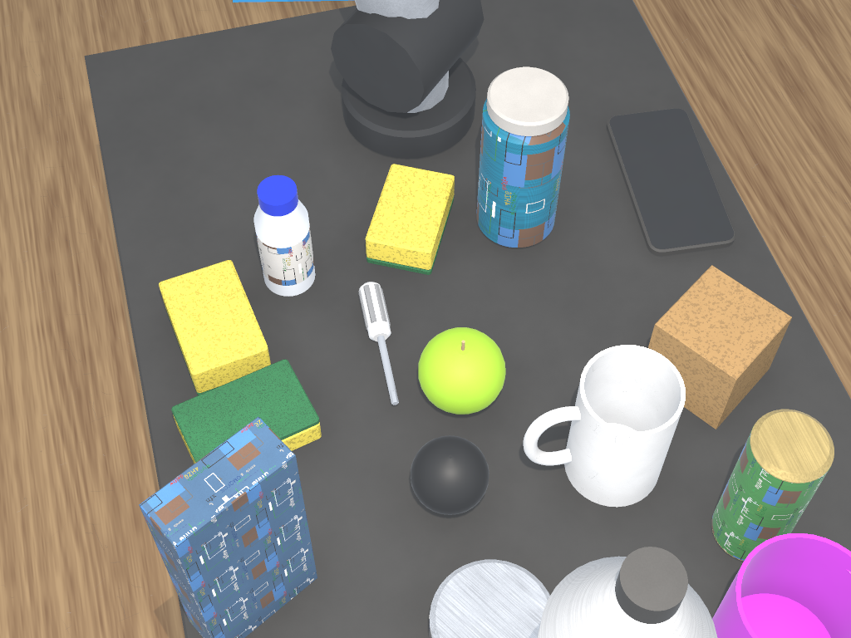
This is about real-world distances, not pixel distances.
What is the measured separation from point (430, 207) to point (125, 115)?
12.16 inches

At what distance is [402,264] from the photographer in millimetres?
1014

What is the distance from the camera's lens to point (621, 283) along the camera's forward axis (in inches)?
39.94

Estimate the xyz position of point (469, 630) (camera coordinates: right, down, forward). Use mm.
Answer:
(29, 206, 812)

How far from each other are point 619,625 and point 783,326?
0.409 metres

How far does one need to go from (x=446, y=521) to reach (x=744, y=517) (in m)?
0.211

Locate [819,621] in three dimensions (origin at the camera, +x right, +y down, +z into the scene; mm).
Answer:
(272, 209, 849)

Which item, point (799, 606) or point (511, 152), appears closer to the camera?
point (799, 606)

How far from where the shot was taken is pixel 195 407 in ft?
2.998

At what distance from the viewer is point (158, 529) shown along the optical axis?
2.277 feet

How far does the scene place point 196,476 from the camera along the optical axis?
70.7 centimetres

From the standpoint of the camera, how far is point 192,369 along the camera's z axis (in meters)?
0.923

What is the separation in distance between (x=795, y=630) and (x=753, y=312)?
0.228 m

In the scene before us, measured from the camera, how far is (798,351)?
0.978 meters

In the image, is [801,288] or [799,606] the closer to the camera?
[799,606]

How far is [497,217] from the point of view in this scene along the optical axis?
39.47 inches

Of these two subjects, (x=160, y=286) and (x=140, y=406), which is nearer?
(x=160, y=286)

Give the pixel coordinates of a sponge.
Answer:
(214,326)
